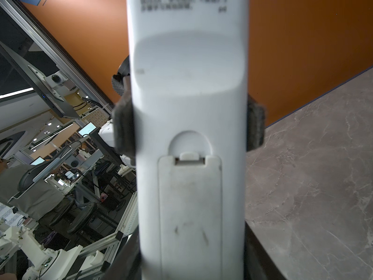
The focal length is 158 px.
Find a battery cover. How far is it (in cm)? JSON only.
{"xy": [189, 207], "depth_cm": 6.4}
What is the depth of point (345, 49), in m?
0.526
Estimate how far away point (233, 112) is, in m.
0.063
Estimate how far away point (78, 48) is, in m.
0.568
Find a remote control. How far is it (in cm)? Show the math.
Location: (188, 73)
Opposite edges: (135, 140), (246, 140)
Size in the image = 246 - 135 = 111 px
True size ≈ 4.5 cm
Depth = focal length × true size / size in the image = 158 × 4.5 / 111 = 6.4 cm
